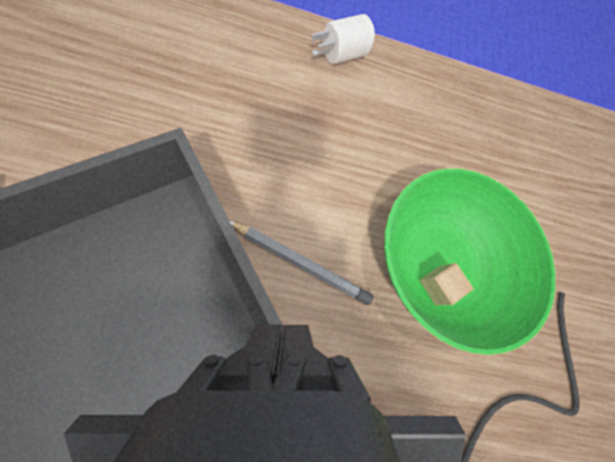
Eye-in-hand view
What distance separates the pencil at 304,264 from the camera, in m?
0.21 m

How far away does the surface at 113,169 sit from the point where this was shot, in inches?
7 in

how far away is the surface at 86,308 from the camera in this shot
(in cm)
18 cm

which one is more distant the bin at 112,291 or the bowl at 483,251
the bowl

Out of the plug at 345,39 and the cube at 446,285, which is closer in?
the cube

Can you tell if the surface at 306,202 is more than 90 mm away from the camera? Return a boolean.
true

